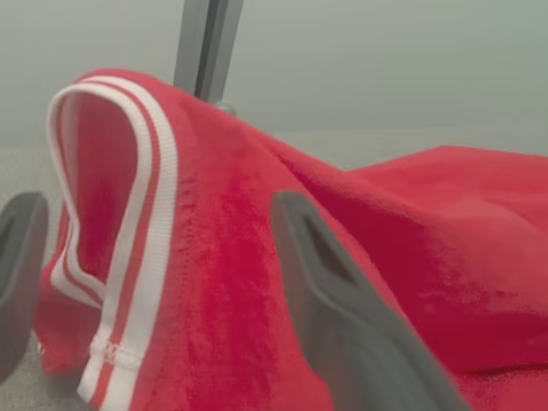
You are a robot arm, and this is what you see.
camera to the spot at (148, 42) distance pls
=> Looks like 58.4 cm.
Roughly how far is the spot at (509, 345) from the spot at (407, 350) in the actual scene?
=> About 17.1 cm.
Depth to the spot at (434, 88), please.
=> The depth is 78.8 cm.
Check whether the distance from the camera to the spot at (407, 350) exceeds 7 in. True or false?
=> False
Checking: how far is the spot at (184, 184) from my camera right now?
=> That's 14.2 cm.
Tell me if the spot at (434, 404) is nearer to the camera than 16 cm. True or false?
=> True
